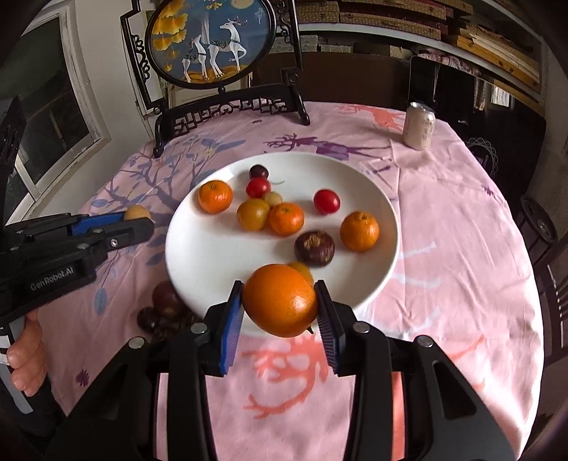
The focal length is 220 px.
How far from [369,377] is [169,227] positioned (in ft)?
0.798

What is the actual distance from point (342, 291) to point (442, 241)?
0.151 metres

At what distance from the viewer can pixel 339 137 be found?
1.312 ft

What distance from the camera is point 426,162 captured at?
31.4 centimetres

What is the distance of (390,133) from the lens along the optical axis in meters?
0.407

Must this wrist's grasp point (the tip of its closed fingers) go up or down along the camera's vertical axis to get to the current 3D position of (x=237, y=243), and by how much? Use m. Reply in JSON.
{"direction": "up", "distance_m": 0.023}

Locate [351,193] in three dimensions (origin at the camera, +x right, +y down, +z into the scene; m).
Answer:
(0.089, -0.048, 0.266)

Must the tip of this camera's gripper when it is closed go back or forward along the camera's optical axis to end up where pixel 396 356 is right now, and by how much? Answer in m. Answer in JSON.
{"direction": "back", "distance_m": 0.067}

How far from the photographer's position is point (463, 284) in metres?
0.174

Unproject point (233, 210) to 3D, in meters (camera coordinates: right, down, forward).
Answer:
(-0.062, -0.028, 0.278)

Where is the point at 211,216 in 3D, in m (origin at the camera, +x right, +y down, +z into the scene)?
(-0.090, -0.020, 0.274)

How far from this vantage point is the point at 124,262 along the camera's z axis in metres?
0.248

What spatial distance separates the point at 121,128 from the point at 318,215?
142.8cm

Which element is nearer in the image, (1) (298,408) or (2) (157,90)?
(1) (298,408)

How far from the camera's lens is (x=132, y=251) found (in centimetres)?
25.7

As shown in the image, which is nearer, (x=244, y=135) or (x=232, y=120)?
(x=244, y=135)

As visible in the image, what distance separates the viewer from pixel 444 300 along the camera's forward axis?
0.170 metres

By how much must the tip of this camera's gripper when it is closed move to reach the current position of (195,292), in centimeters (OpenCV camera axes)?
(-8.1, 2.1, 5.8)

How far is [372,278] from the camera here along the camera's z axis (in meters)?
0.178

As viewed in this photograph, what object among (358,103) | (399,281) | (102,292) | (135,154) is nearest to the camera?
(399,281)

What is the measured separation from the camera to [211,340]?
73mm

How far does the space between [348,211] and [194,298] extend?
196mm

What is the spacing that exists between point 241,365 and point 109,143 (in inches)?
56.12

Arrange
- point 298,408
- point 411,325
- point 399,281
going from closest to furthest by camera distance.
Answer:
point 298,408
point 411,325
point 399,281

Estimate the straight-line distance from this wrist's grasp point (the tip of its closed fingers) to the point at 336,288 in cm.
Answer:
8.5

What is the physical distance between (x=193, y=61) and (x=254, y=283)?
0.527m

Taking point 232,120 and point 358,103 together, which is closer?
point 232,120
